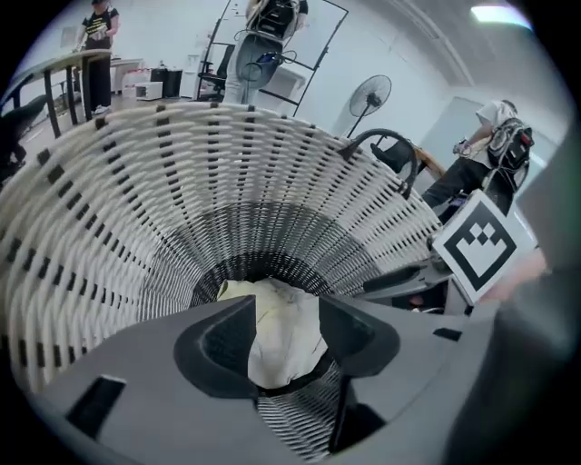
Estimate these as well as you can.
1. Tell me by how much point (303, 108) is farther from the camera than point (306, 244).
about 58.6 inches
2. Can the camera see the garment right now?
yes
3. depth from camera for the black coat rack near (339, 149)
no black coat rack visible
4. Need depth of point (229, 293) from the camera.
about 11.7 inches
